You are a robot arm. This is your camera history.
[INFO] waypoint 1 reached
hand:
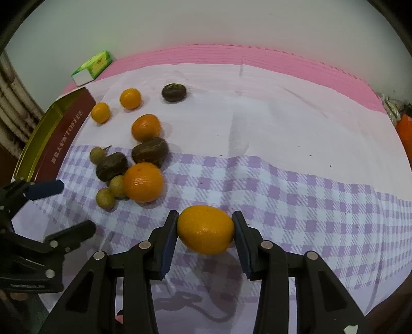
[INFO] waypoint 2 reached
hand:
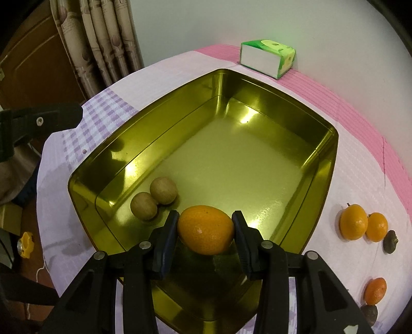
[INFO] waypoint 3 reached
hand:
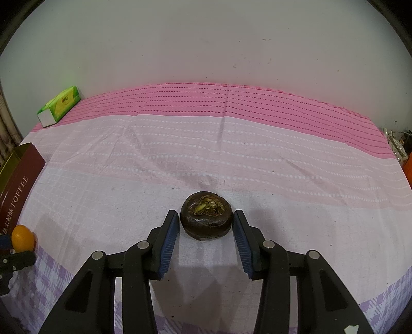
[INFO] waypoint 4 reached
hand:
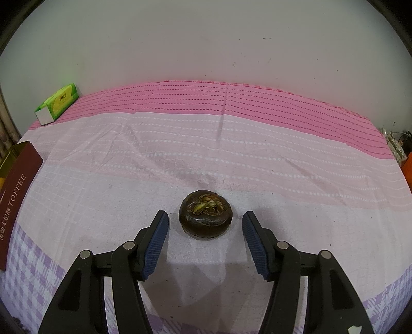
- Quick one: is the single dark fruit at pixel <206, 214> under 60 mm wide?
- yes
